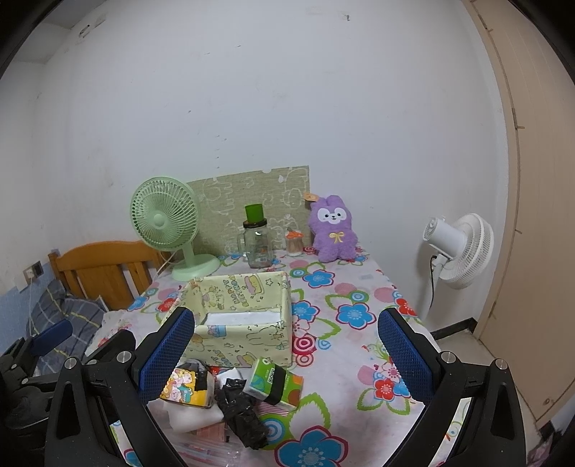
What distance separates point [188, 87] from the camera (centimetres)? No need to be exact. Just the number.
58
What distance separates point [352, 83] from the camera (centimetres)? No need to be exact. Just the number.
59
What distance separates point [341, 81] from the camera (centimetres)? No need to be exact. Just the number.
59
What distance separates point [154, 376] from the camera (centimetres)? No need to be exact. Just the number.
6
